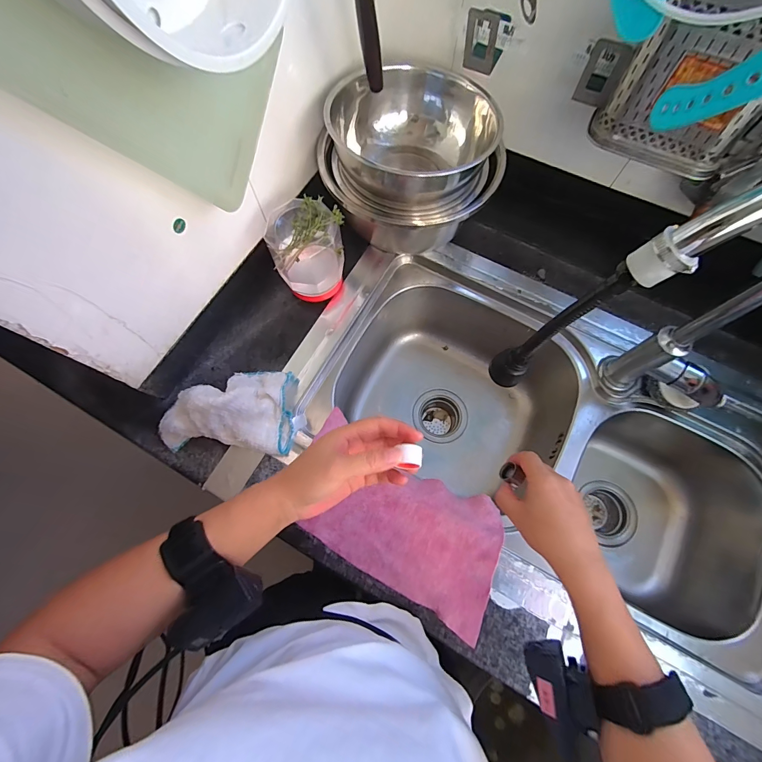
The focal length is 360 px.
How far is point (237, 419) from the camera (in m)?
0.46
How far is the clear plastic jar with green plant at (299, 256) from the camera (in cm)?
53.6
